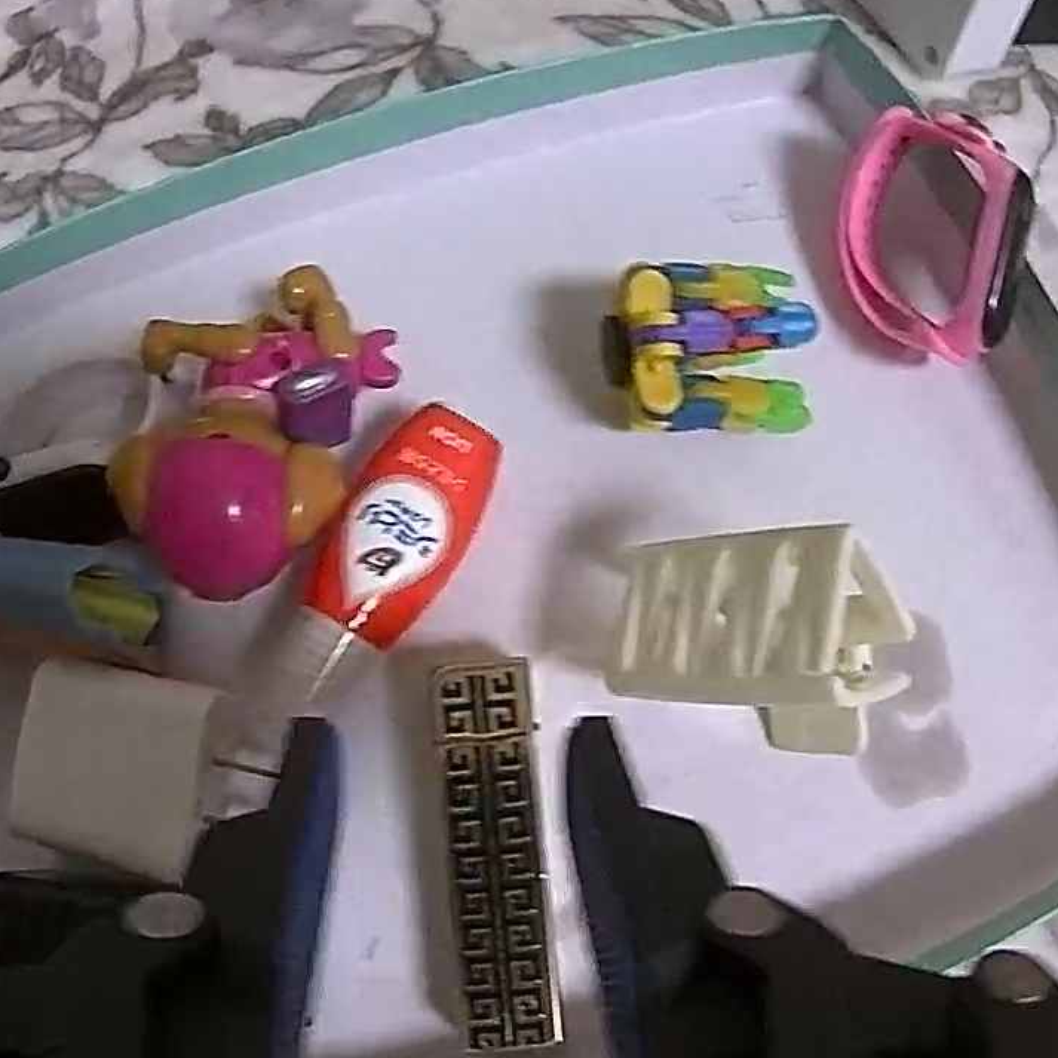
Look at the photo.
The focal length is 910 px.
Query: Suppose the robot wants the pink watch to leave its view as fast as possible. Should it rotate the camera right or left?
Result: left
Query: After the wrist spins the camera half a turn around its viewing axis, where would the pink watch be relative to the bronze patterned bar: left or right?
Result: left
Query: If you pan a magnifier upward starting at the photo's bottom edge, which of the pink watch or the bronze patterned bar does it pass over first?
Result: the bronze patterned bar
